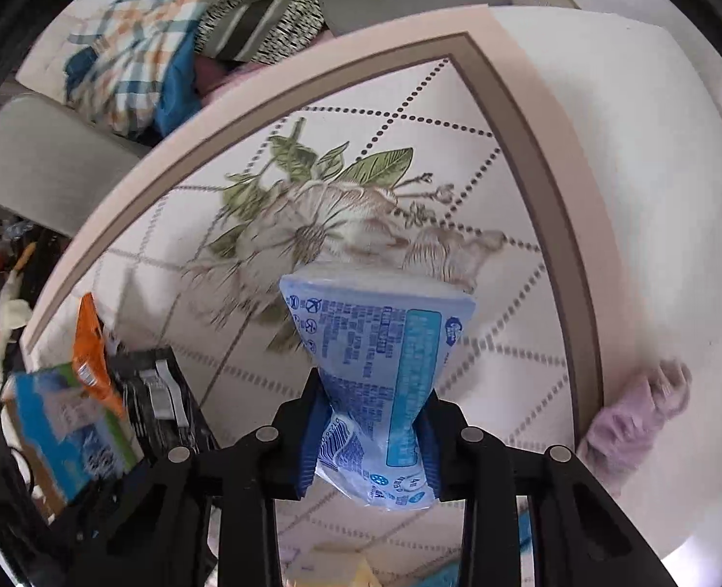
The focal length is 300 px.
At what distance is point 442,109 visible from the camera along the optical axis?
135mm

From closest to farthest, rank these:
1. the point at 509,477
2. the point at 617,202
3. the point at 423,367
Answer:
the point at 509,477
the point at 423,367
the point at 617,202

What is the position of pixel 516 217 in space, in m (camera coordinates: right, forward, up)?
(0.078, 0.133, 0.039)

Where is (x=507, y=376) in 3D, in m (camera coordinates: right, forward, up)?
(0.077, 0.140, -0.043)

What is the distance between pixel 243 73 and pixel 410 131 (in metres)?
0.680

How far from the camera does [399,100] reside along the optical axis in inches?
5.46

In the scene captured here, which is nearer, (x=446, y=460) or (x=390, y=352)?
(x=446, y=460)

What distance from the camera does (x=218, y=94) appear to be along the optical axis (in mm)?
549

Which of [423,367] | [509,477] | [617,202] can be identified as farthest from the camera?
[617,202]

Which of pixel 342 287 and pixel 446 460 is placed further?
pixel 342 287

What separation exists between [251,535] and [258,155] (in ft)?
0.579

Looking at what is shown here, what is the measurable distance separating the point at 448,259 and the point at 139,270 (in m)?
0.216

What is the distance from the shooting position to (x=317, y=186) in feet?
0.495

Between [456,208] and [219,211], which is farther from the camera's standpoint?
[219,211]

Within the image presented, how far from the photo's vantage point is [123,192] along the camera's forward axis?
181mm

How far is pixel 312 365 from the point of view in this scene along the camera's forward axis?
0.520ft

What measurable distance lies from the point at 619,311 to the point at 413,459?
0.468 feet

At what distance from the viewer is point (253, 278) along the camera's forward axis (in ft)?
0.532

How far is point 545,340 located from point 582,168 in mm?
99

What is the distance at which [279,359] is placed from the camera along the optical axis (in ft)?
0.535

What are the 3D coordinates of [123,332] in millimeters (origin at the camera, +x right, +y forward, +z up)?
(-200, 192, -31)

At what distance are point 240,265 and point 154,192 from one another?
0.339 ft

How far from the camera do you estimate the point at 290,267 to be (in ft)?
0.515
